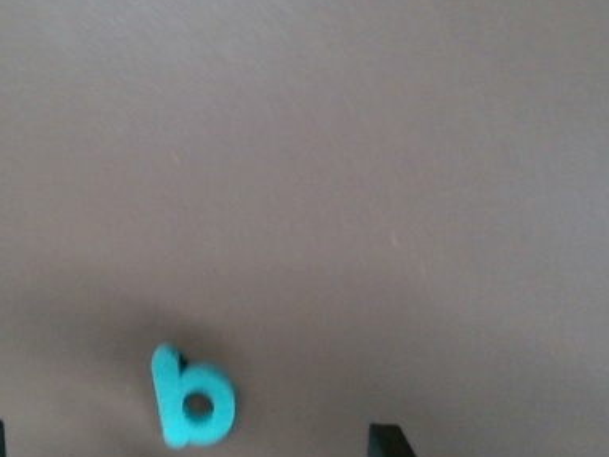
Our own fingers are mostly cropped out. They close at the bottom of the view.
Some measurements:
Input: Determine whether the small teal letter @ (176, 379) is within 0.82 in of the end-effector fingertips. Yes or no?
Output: No
